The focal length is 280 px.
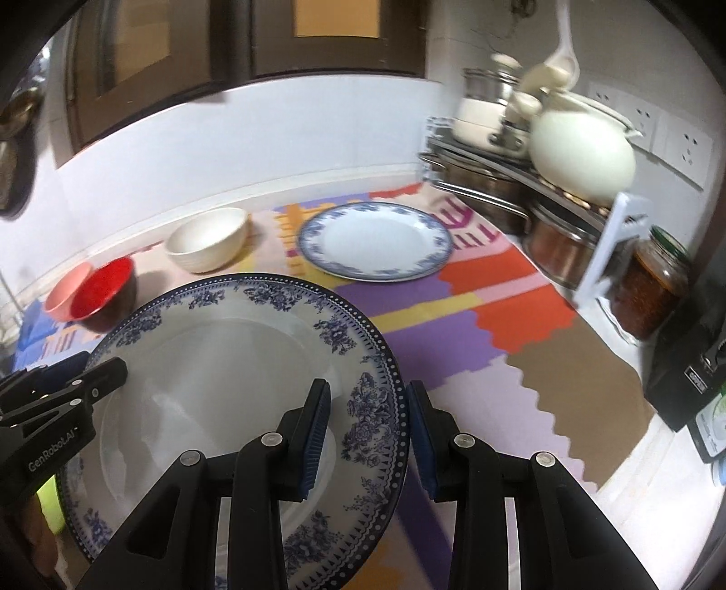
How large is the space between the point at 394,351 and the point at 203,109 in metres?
0.46

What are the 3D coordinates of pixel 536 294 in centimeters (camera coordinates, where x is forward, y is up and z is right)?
(31.4, 2.4, 21.8)

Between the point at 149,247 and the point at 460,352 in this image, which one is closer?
the point at 460,352

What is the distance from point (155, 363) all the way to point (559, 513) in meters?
0.21

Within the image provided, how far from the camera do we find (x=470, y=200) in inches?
16.01

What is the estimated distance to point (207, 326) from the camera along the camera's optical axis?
0.16 m

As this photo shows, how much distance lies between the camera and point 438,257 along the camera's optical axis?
344 mm

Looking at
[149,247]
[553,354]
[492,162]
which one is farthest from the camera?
[149,247]

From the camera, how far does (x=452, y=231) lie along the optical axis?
420mm

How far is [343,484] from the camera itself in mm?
94

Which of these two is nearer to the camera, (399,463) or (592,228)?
(399,463)

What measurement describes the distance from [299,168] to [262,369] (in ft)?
1.39

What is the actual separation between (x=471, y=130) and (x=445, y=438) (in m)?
0.45

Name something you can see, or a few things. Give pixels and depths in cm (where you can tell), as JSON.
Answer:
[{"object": "pink bowl", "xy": [66, 291]}, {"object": "white bowl", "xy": [209, 238]}, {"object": "black appliance", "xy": [690, 363]}, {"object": "large blue-and-white floral plate", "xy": [218, 363], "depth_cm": 14.5}, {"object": "red bowl", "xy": [102, 293]}, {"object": "metal rack", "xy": [552, 194], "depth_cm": 26.3}]

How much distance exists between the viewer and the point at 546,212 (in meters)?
0.30

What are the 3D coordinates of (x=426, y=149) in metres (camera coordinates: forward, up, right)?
(0.462, 0.314, 0.114)

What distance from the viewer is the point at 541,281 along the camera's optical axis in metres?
0.33

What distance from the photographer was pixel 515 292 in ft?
1.03
